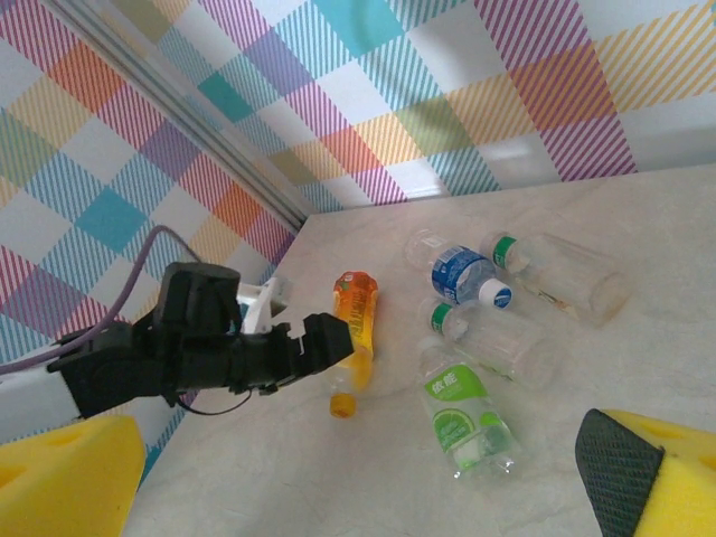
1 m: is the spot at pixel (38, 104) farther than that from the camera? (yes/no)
no
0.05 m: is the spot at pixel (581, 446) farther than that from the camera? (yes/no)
yes
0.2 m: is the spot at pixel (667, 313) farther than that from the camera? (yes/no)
yes
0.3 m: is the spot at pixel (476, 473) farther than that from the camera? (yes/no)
yes
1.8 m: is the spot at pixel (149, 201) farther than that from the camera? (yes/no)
no
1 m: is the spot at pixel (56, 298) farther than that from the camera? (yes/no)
no
